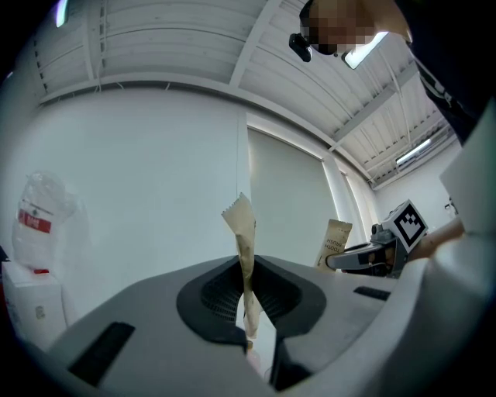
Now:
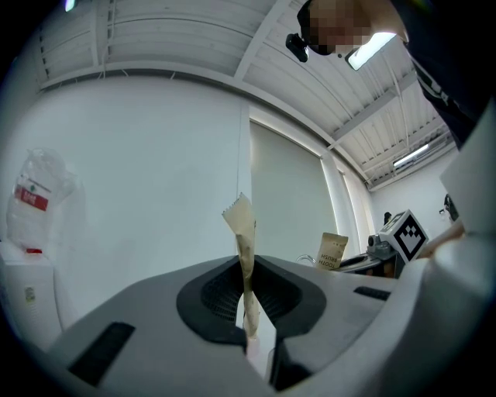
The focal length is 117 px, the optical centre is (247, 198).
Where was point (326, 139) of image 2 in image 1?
[327, 141]
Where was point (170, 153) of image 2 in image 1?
[167, 171]
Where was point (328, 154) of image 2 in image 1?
[330, 156]
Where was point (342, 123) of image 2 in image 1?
[342, 124]
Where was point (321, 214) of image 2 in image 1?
[324, 219]
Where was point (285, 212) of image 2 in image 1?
[287, 221]
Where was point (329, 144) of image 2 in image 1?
[330, 146]
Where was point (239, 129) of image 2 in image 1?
[236, 139]
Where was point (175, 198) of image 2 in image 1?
[174, 218]
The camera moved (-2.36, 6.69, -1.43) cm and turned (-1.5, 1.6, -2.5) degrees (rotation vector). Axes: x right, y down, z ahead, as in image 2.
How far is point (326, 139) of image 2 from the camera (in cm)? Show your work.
In image 1: (327, 141)
Lens distortion: too large to triangulate
Depth ~ 175.6 cm
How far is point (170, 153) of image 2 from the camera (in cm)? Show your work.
In image 1: (167, 171)
Lens distortion: too large to triangulate
Depth ~ 58.6 cm
